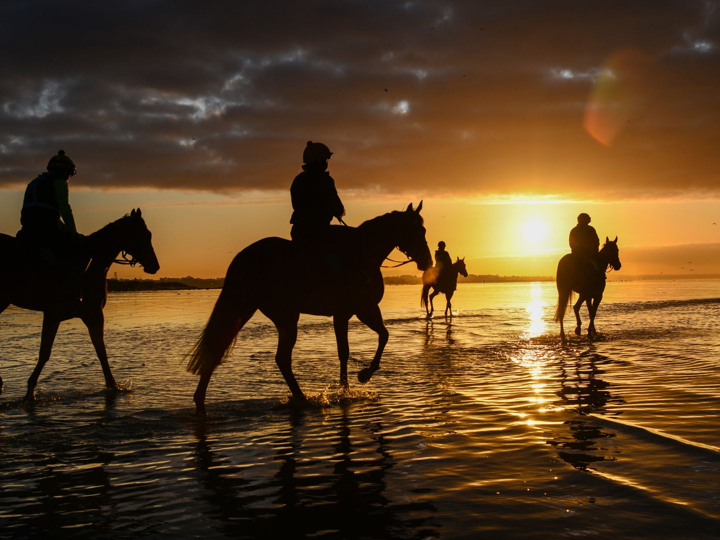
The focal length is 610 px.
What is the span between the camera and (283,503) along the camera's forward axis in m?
4.10

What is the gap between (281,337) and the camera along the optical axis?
24.2 feet

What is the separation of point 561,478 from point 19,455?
4.69 metres

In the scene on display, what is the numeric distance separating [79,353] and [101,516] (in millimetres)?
11574

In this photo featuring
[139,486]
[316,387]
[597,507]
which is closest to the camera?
[597,507]

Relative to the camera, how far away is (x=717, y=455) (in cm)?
487

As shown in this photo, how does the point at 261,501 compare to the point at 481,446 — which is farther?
the point at 481,446

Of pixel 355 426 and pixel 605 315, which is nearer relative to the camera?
pixel 355 426

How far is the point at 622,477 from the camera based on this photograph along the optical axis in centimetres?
444

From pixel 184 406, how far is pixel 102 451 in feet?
6.87

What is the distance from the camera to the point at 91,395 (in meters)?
8.77

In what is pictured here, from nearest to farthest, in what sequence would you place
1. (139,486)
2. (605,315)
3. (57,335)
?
(139,486) → (57,335) → (605,315)

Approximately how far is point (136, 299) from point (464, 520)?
55907 millimetres

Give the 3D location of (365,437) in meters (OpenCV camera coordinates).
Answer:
(0.05, 1.61, 5.87)

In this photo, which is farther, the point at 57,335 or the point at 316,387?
the point at 57,335

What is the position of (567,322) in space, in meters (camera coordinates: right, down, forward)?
(7.48, 1.89, 21.88)

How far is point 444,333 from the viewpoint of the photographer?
17531 millimetres

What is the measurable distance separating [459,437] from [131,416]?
390 cm

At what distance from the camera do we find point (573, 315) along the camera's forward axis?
25306 millimetres

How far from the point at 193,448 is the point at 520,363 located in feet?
22.6

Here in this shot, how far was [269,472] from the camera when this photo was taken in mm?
4824

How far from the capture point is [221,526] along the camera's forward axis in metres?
3.77

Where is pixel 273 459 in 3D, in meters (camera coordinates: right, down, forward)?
(-0.73, 1.60, 5.20)
